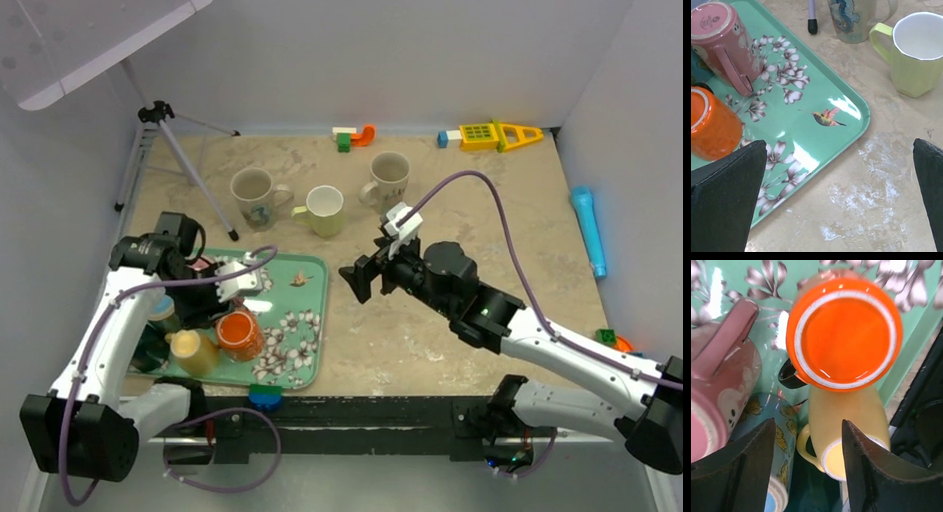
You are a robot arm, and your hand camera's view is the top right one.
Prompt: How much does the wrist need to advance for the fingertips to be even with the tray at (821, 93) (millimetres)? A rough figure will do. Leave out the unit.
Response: 242

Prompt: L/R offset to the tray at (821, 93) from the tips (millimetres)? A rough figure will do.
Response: left by 29

